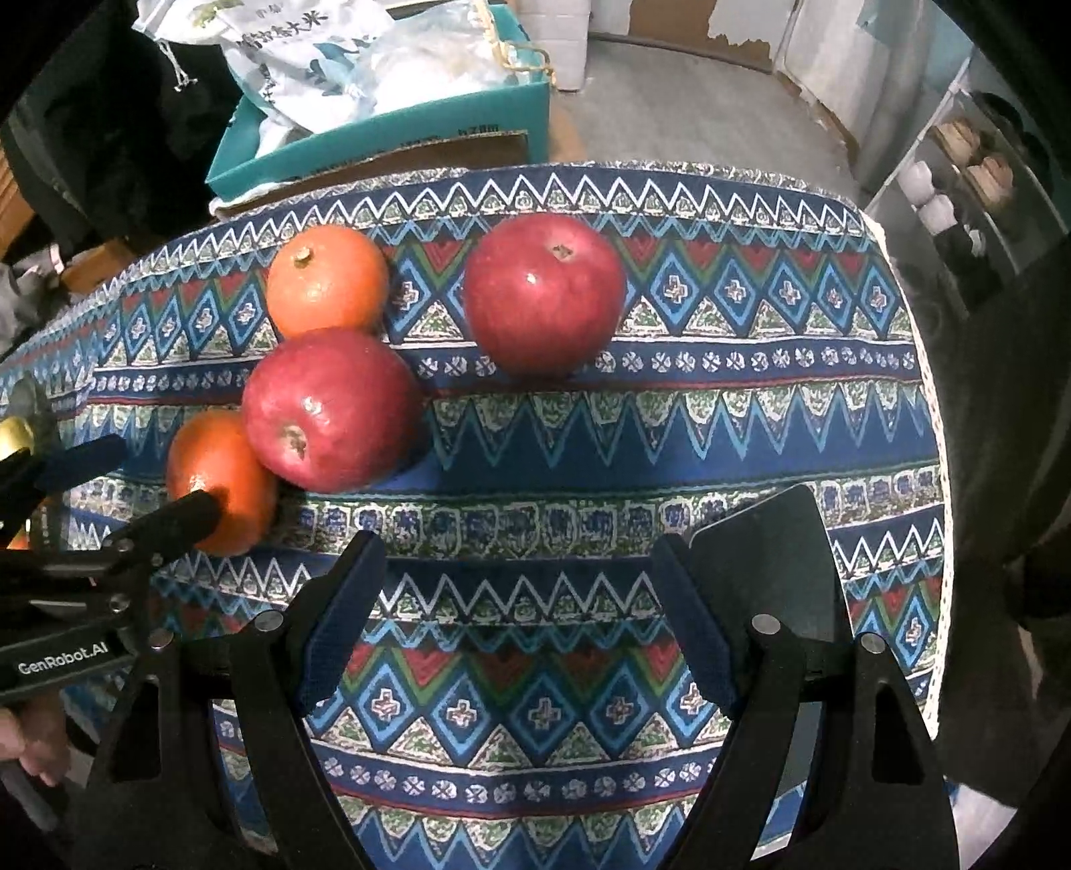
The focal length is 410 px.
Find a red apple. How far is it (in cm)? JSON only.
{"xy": [544, 282], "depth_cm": 14.3}
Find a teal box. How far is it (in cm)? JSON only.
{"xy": [522, 107], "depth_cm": 28.9}
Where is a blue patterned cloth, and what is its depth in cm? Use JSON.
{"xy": [519, 714], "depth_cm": 15.2}
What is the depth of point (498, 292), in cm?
14.8
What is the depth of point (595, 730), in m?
0.148
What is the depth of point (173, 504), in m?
0.106
